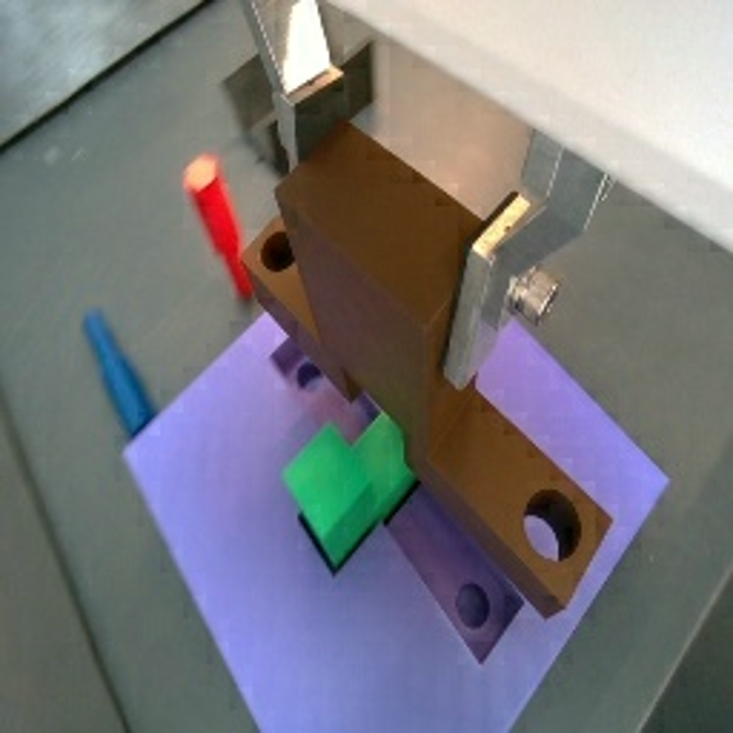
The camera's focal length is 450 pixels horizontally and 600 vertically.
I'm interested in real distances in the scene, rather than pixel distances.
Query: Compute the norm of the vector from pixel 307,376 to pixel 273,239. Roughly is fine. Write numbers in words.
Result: eighty-eight millimetres
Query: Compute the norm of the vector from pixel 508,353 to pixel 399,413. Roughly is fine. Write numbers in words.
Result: one hundred twenty-two millimetres
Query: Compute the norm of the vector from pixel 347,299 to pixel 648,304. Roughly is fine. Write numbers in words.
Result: three hundred two millimetres
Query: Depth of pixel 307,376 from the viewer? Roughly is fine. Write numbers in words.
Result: three hundred twenty millimetres
